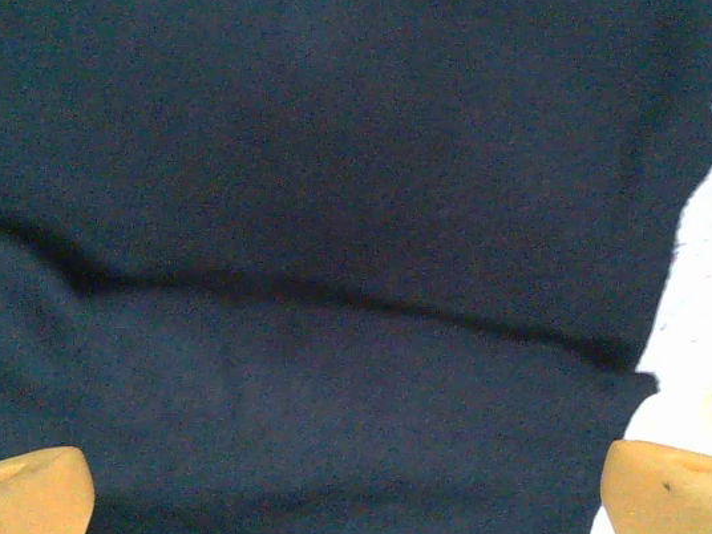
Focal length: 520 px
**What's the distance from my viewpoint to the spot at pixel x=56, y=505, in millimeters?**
Approximately 81 mm.

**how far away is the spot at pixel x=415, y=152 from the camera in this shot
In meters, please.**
I'd estimate 0.20 m.

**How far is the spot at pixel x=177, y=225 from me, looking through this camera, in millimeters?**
171 mm, roughly.

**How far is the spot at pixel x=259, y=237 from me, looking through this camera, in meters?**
I'd say 0.18 m.

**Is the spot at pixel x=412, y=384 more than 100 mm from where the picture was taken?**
Yes.

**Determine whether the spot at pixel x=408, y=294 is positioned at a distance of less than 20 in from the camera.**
Yes.

